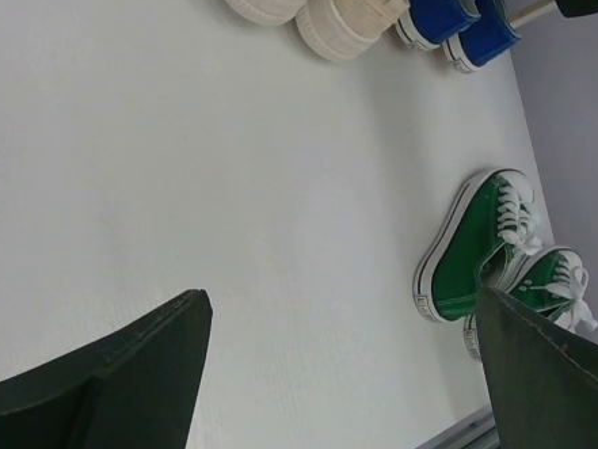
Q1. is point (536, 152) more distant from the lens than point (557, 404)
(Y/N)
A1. Y

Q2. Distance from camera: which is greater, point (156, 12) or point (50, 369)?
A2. point (156, 12)

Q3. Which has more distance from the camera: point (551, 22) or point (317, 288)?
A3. point (551, 22)

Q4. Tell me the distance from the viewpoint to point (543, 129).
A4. 80.3cm

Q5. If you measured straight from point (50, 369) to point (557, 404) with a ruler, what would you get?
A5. 8.7cm

